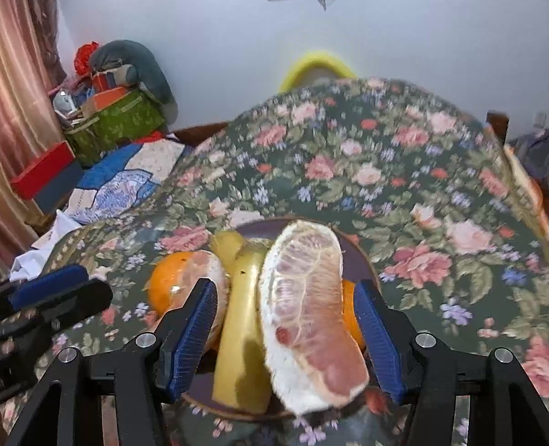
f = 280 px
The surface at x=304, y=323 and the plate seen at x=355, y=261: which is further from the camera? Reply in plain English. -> The plate seen at x=355, y=261 lies farther out.
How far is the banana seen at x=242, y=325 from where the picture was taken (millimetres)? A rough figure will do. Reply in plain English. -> Its depth is about 163mm.
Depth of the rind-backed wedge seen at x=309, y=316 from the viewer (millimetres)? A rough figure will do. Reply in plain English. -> Maybe 144mm.
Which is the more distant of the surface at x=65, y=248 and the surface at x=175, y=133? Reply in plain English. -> The surface at x=175, y=133, it's more distant.
